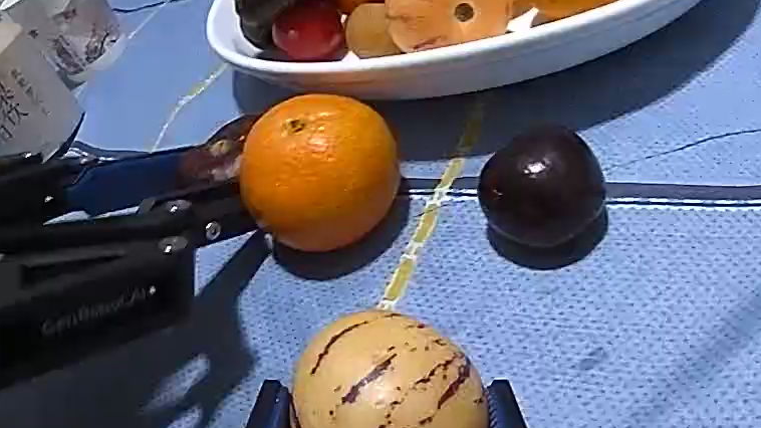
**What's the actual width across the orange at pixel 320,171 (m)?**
0.046 meters.

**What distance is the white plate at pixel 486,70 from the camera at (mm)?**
177 millimeters.

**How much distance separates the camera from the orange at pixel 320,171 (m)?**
0.163 meters.

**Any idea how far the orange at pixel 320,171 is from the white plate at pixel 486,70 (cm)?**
5.8 centimeters.

